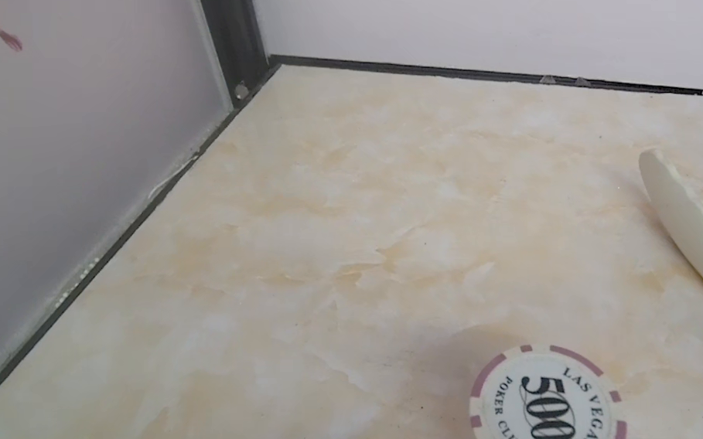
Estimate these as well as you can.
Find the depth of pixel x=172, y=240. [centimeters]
The depth of pixel x=172, y=240 is 30.6 cm.
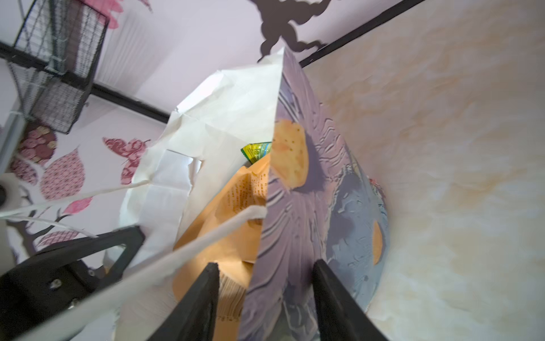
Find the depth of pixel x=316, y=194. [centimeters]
The depth of pixel x=316, y=194 is 10.1 cm.
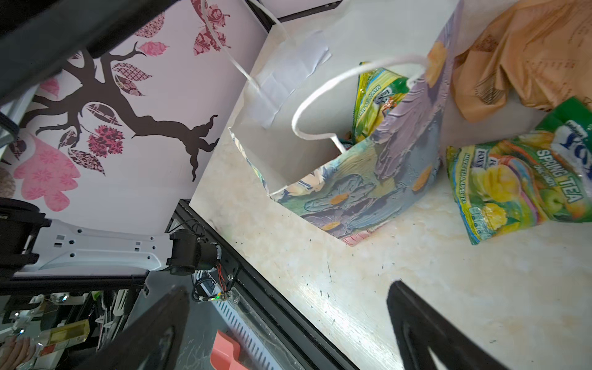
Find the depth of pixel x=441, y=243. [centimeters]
The depth of pixel x=441, y=243 is 30.5 cm.
